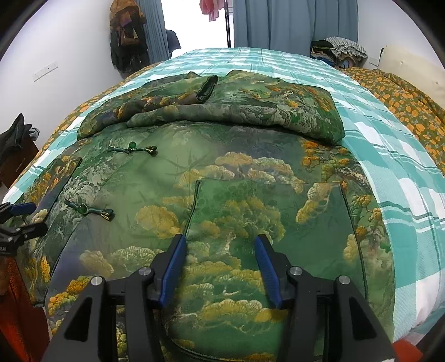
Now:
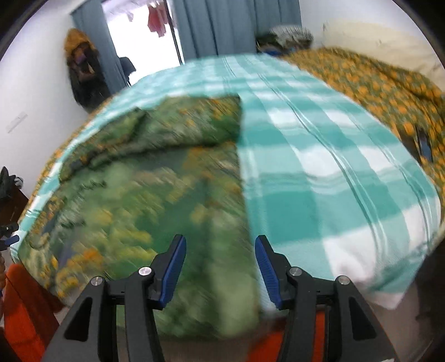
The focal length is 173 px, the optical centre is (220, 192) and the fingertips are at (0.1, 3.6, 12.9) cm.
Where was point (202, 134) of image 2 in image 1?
[316, 123]
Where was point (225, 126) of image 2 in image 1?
[336, 122]
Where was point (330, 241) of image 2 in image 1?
[419, 284]
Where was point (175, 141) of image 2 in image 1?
[281, 119]
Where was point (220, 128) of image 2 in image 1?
[333, 123]
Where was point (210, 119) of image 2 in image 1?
[317, 108]
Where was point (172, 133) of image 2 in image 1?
[272, 108]
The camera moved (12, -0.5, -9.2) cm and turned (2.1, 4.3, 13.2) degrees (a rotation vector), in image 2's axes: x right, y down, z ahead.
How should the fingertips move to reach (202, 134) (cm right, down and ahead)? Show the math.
In image 1: (316, 123)
Lens distortion: too large to triangulate
Depth ≈ 29.1 cm
Right of the camera ≈ -3.2 cm
Down from the camera ≈ -10.2 cm
Offset = (right, down, depth) - fingertips = (-3.2, -10.2, 29.1) - (0.1, 3.6, 12.9) = (-3.3, -13.8, 16.2) cm
Between the fingers? no
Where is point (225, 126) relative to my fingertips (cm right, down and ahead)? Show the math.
In image 1: (336, 122)
Lens distortion: too large to triangulate
Depth ≈ 30.2 cm
Right of the camera ≈ 0.9 cm
Down from the camera ≈ -12.3 cm
Offset = (right, down, depth) - fingertips = (0.9, -12.3, 30.2) - (0.1, 3.6, 12.9) = (0.8, -15.9, 17.3) cm
Between the fingers? no
